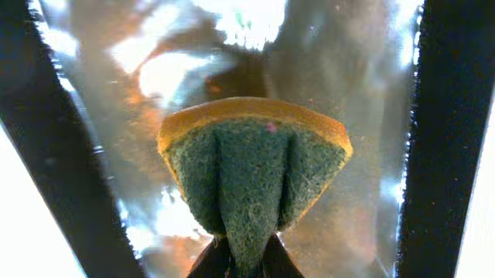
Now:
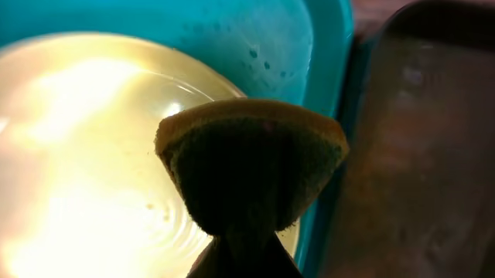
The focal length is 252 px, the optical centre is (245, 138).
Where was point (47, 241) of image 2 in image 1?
out of view
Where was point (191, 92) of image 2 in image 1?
out of view
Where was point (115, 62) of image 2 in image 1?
out of view
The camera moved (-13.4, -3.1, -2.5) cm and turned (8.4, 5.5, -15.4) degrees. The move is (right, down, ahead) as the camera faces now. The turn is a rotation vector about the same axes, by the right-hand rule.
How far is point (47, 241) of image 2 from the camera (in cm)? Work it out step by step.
In image 1: out of view, so can't triangulate
Depth by eye ≈ 14.4 cm
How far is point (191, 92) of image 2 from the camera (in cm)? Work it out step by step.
In image 1: out of view, so can't triangulate
Depth by eye ≈ 13.3 cm
